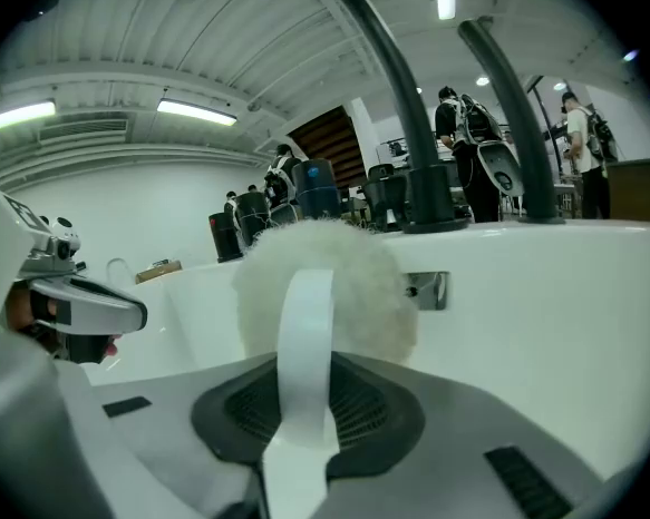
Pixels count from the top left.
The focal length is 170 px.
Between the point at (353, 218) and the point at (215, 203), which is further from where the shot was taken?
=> The point at (215, 203)
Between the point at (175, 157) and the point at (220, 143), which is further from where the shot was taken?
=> The point at (220, 143)
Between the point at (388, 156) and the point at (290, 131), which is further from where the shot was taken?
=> The point at (388, 156)
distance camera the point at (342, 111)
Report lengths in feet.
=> 8.3 feet
